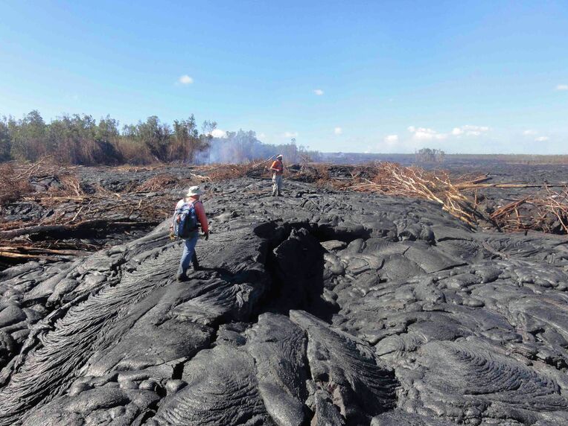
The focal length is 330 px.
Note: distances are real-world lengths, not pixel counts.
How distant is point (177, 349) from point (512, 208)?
27.5 ft

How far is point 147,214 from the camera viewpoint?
28.0ft

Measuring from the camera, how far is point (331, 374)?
2.82 meters

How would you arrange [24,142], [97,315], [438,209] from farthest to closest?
[24,142] > [438,209] > [97,315]

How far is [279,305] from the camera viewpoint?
171 inches

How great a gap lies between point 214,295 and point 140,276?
1.11m

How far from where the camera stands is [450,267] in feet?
16.7

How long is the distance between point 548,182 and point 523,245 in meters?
10.7

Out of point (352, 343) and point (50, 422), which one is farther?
point (352, 343)

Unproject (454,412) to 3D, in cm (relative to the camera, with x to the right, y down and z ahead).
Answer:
(131, 154, 256)

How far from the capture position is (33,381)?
302 centimetres

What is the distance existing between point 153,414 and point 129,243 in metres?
3.23

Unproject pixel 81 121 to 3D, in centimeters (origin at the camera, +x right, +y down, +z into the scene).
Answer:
(-2029, -921, 3331)

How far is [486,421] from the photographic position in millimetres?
2512

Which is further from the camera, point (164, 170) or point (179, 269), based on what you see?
point (164, 170)

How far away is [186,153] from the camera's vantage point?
27.7 m

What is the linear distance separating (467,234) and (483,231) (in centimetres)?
132

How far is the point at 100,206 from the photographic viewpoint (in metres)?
8.71

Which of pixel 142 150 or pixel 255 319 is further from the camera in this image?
pixel 142 150

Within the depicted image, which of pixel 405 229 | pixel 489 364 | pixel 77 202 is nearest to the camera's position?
pixel 489 364

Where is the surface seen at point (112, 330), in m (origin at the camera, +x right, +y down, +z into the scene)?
(-1.73, 1.18, 3.35)

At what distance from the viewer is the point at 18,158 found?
23.0 meters

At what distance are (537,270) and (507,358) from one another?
2214 mm
